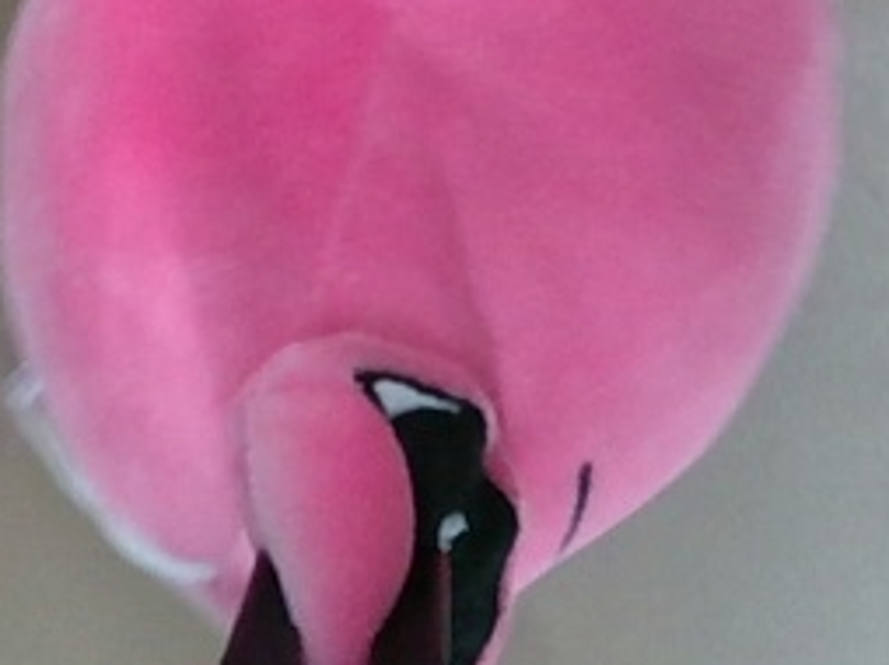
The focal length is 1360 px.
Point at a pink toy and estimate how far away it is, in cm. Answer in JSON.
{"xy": [418, 71], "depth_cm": 17.6}
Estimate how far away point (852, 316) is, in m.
0.34
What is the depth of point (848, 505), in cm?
38.1
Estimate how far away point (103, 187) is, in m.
0.18
